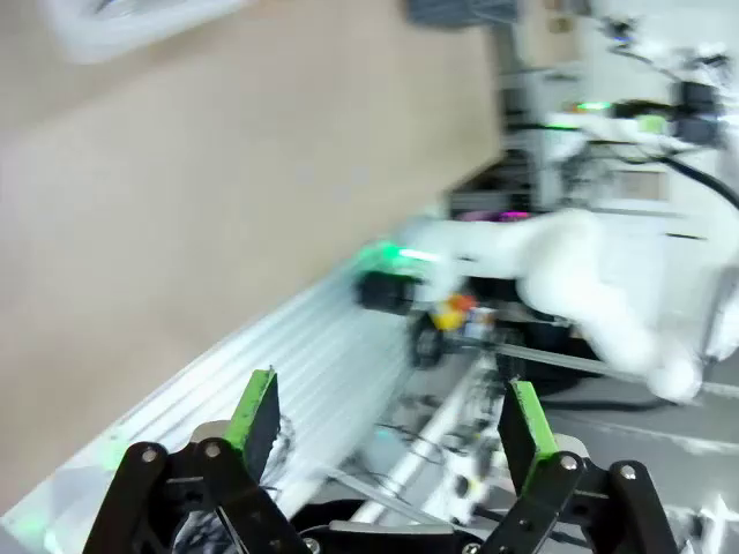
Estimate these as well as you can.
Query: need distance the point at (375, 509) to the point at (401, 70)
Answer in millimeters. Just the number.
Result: 823
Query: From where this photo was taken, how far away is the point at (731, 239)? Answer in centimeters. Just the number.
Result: 217.8
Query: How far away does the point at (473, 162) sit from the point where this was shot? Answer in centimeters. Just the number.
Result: 82.8
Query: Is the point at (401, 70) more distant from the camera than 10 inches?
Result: yes
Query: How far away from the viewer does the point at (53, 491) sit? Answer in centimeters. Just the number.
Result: 38.6
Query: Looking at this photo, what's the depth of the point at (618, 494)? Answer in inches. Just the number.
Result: 3.2
